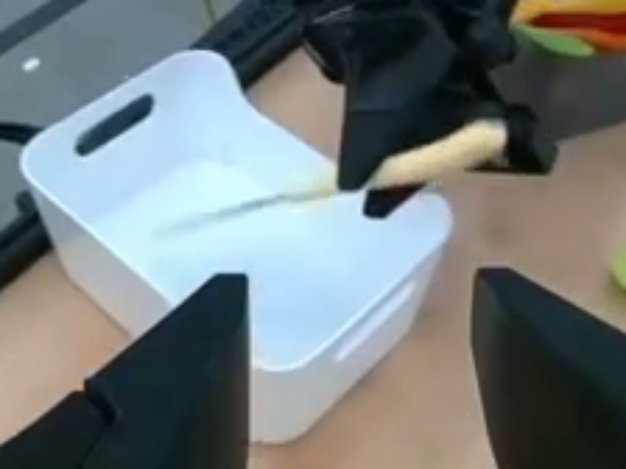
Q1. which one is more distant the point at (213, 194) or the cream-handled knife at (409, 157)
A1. The point at (213, 194) is further away.

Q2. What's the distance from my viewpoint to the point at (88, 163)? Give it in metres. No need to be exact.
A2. Looks like 0.50 metres.

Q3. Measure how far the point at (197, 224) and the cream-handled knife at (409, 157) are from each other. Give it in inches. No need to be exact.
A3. ~7 inches

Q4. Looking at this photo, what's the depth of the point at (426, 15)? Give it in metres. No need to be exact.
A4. 0.37 metres or so.

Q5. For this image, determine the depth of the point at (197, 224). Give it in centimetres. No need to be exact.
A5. I'd say 54 centimetres.

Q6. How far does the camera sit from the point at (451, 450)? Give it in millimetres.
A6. It's 455 millimetres away.

